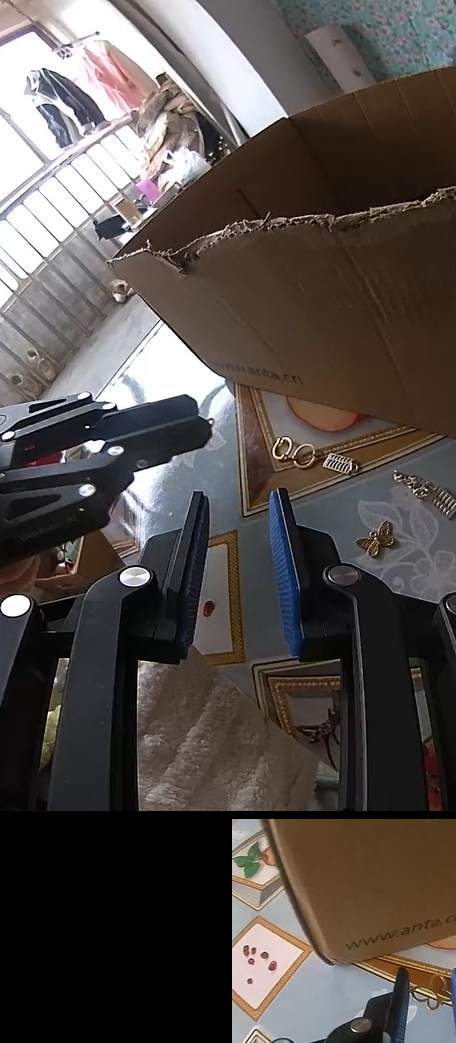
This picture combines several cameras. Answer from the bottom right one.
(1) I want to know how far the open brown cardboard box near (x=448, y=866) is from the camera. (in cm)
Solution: About 11.9 centimetres
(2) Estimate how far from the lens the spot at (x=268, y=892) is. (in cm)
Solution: About 23.8 centimetres
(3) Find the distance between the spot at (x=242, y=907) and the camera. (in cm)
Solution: About 23.2 centimetres
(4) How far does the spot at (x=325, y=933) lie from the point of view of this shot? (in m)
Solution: About 0.144 metres
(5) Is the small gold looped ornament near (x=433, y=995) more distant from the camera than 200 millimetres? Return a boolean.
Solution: False
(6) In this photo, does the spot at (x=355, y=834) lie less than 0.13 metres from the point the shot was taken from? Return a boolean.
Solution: True
